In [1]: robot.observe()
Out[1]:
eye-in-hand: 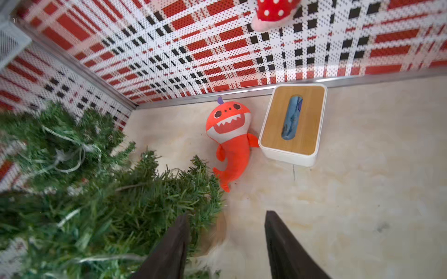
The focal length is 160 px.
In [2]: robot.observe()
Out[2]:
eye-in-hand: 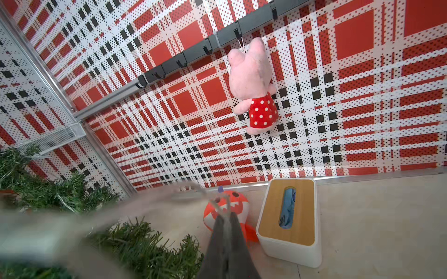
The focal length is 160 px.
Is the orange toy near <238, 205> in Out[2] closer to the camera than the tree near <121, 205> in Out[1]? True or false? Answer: false
